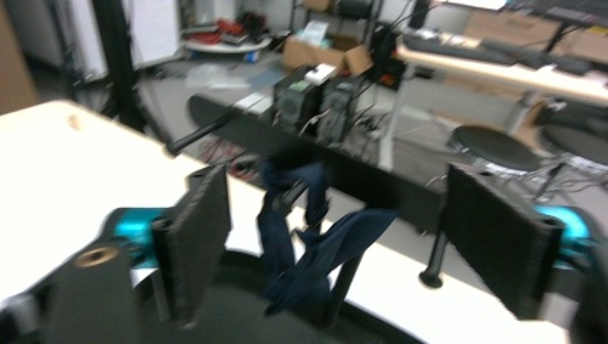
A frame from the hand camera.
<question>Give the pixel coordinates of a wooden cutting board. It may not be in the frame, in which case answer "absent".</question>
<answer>absent</answer>
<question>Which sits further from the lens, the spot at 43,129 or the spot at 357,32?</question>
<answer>the spot at 357,32</answer>
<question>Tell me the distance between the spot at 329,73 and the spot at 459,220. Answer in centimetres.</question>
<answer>~161.5 cm</answer>
